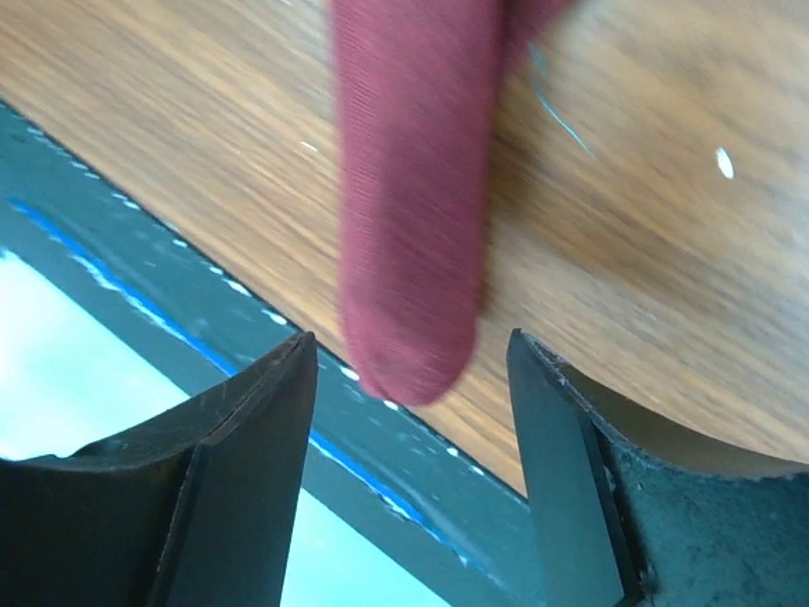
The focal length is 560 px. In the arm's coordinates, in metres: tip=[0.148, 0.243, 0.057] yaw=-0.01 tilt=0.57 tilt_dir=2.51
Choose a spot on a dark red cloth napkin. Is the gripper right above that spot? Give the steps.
Dark red cloth napkin: pixel (437, 9)
Going straight down, the gripper lands at: (443, 303)
Gap right in the picture: about -0.007 m
Gap up in the picture: about 0.079 m
Picture right, in the arm's axes = (cos(yaw), sin(yaw)) = (cos(-0.01), sin(-0.01)) = (1.000, -0.010)
Picture up, in the arm's axes = (-sin(yaw), cos(yaw)) = (0.010, 1.000)
Move = gap right * picture right + gap up * picture up = -0.007 * (1.000, -0.010) + 0.079 * (0.010, 1.000) = (-0.006, 0.079) m
Target = tip + move = (0.148, 0.243) + (-0.006, 0.079) = (0.142, 0.322) m
Distance to move = sqrt((-0.006)^2 + 0.079^2) = 0.079 m
Lined up (within 0.02 m)? 0.079 >= 0.02, so no
